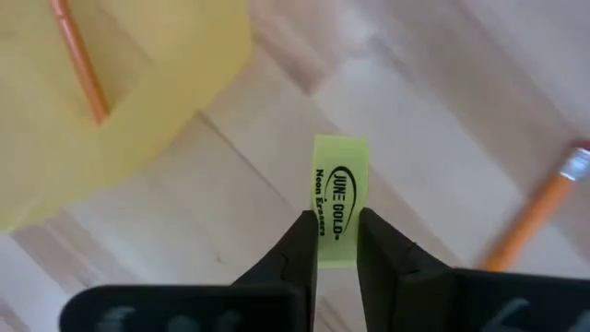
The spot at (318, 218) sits 97 mm from the camera.
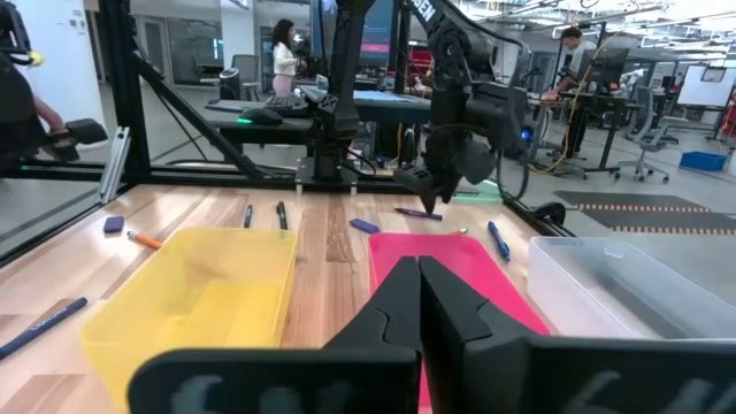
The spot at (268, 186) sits 721 mm from the camera.
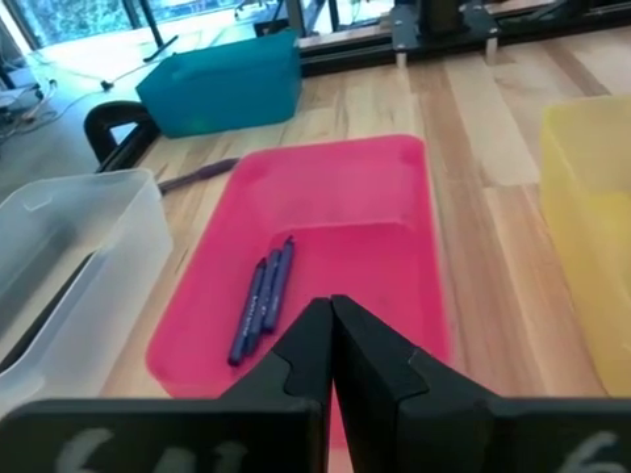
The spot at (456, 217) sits 318 mm from the camera.
